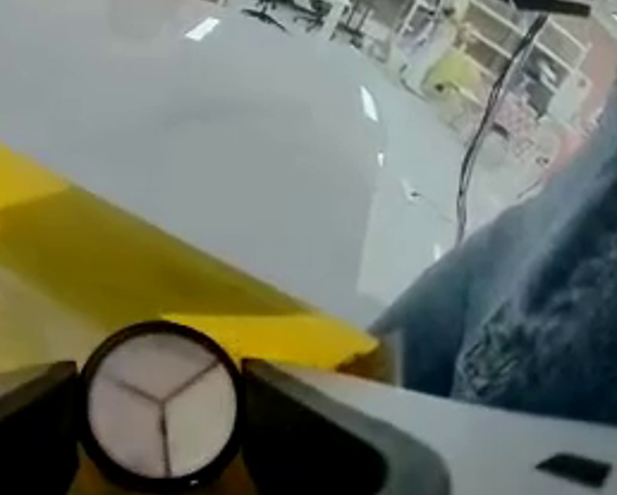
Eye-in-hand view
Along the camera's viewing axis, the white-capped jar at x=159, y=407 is 4.1 in out.
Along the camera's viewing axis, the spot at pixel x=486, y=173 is 133.3 in out.
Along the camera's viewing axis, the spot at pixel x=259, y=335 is 5.0 in out.
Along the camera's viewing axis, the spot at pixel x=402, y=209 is 96.6 in out.
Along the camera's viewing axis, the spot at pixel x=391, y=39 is 150.2 in out.
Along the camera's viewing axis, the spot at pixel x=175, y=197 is 7.3 in out.
